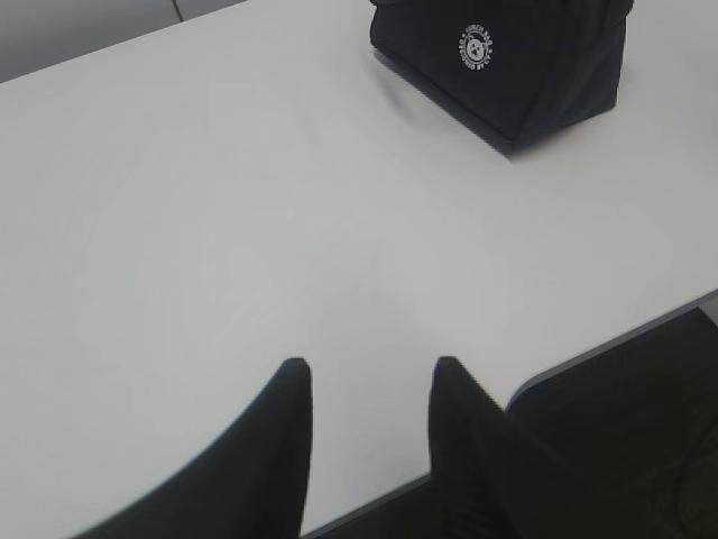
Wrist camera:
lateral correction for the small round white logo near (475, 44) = right
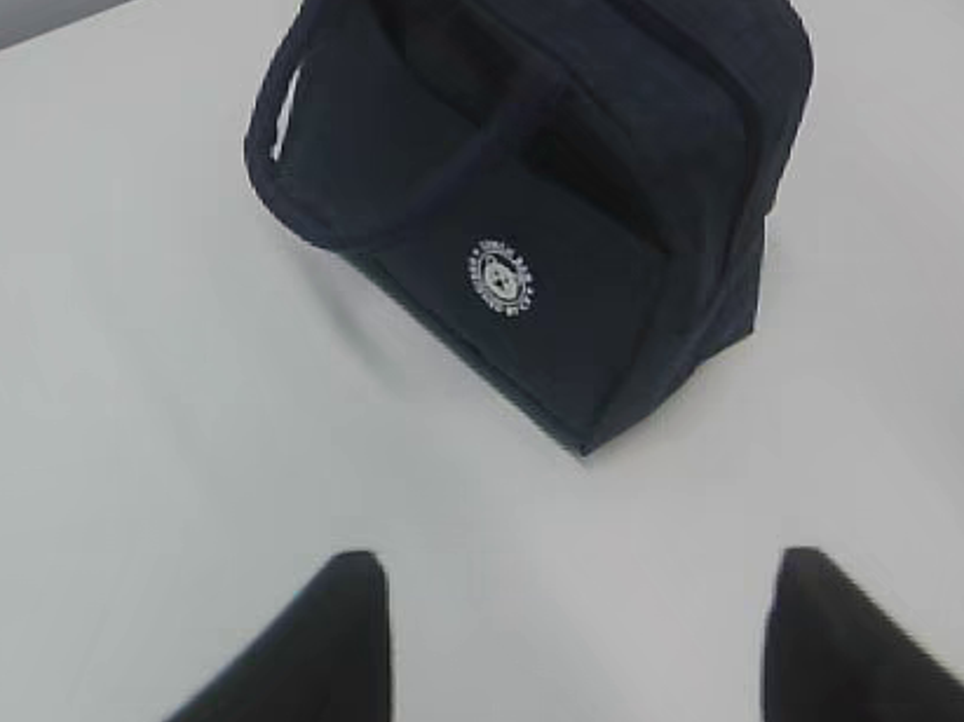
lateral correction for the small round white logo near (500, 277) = left
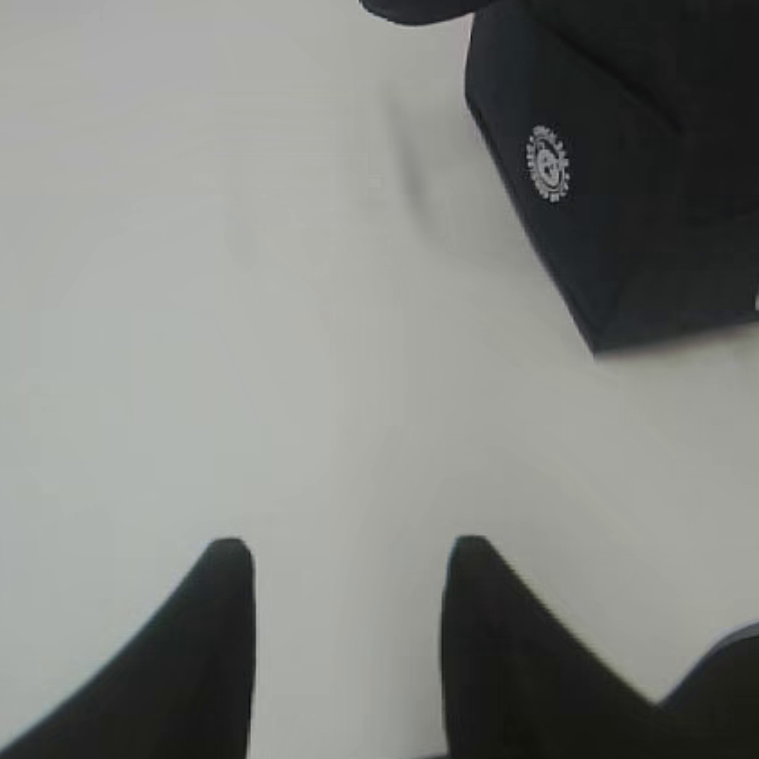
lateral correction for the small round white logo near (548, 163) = right
